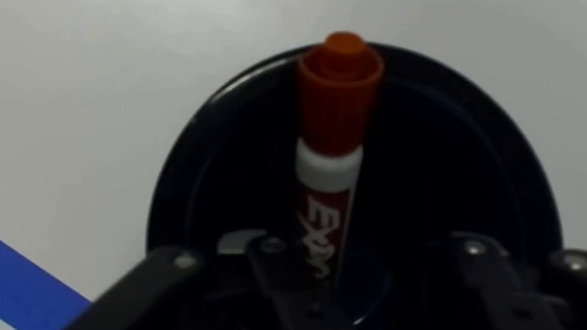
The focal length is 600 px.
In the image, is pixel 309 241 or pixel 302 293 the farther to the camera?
pixel 309 241

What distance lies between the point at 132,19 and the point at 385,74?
0.12m

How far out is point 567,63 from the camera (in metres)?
0.26

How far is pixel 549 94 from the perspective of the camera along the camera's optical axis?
0.26 metres

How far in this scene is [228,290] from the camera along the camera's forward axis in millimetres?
119

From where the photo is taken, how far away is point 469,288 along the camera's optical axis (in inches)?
4.36

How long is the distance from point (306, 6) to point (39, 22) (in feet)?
0.34

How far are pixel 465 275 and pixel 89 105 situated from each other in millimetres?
158

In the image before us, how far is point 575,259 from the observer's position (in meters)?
0.13

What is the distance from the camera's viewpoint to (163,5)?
0.23m

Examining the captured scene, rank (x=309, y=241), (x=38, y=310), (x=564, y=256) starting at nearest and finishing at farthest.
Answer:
(x=564, y=256), (x=309, y=241), (x=38, y=310)

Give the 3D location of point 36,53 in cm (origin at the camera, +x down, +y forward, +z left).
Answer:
(-4.3, 22.0, 9.9)

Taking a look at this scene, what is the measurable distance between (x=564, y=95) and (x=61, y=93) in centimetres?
20.2

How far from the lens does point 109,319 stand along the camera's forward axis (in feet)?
0.33

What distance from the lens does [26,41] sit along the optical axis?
0.721ft

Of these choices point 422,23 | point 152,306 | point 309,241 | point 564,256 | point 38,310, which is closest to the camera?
point 152,306

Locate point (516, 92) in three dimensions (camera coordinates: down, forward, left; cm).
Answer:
(-3.0, 25.3, -8.9)

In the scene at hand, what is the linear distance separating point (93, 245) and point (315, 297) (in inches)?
5.55

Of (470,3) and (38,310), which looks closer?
(38,310)

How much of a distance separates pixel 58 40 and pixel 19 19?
0.056 ft

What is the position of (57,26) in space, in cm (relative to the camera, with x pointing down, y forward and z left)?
(-5.4, 22.2, 9.2)

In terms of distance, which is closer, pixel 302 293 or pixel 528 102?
pixel 302 293

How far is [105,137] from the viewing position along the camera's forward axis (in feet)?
0.73
